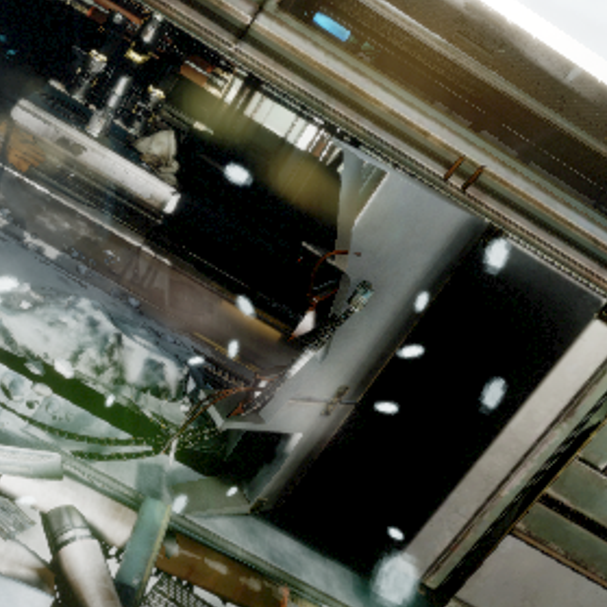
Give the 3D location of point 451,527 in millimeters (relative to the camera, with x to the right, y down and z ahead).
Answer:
(1127, 1709, 5741)

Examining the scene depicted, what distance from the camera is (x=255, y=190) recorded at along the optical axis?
514 inches

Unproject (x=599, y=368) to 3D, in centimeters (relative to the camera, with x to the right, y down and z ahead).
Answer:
(210, 43, 525)

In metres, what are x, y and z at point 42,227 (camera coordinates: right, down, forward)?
(-3.21, -0.96, 8.24)

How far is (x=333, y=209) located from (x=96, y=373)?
8.31 metres

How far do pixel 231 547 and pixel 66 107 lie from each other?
8.98 metres

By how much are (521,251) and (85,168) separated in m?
7.77

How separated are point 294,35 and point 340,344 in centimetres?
217

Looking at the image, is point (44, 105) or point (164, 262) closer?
point (164, 262)

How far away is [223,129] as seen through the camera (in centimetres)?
1262

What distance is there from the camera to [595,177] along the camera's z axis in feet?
33.7

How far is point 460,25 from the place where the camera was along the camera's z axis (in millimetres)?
6463

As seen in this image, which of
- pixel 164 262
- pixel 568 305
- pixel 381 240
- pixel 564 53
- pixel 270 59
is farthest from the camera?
pixel 164 262

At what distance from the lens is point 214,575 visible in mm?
4601

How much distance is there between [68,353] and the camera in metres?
5.50

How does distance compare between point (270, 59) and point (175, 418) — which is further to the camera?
point (175, 418)

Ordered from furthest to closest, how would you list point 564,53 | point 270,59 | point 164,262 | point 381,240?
point 164,262 → point 564,53 → point 270,59 → point 381,240

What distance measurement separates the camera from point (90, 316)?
575 centimetres

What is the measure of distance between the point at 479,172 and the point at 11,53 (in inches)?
429

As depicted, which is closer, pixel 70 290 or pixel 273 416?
pixel 273 416

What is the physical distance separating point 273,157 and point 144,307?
5.72 meters

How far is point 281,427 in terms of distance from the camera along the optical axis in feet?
15.8

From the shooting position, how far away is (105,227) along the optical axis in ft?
30.7
